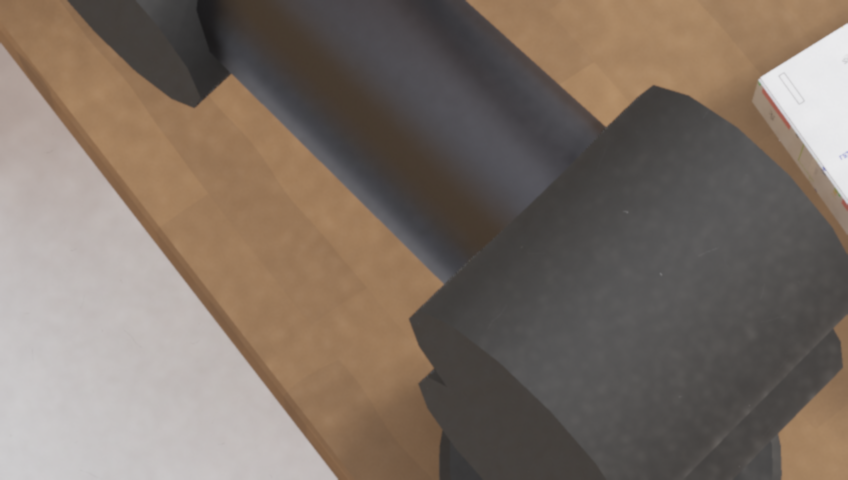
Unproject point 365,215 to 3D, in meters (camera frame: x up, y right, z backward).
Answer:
(0.010, -0.024, -1.368)

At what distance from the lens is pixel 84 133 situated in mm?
1379

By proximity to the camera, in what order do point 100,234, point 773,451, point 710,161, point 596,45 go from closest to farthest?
point 710,161, point 773,451, point 596,45, point 100,234

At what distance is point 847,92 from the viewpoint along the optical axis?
4.447 ft

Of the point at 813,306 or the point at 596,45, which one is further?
the point at 596,45

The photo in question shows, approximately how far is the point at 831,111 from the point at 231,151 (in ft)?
0.810

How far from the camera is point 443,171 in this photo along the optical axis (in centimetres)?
112.4

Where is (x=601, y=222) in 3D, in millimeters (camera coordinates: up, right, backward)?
(6, 57, -1075)

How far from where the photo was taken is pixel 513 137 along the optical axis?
1118 millimetres

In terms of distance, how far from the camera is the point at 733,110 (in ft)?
4.534

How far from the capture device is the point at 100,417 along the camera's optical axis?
2.011 metres

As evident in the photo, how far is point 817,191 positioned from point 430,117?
0.288m

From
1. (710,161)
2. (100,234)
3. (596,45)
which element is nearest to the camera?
(710,161)

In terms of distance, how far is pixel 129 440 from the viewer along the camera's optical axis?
6.585ft

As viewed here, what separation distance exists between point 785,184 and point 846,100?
0.943 ft

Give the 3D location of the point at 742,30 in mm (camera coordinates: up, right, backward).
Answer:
(88, 133, -1393)

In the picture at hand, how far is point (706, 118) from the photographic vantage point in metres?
1.086

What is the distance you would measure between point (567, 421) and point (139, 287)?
3.303ft

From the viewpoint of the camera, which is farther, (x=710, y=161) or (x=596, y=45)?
(x=596, y=45)

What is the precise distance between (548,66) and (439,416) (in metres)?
0.240

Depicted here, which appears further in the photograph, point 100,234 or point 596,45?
point 100,234

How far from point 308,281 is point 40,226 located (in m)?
0.714

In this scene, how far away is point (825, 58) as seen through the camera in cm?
136.0
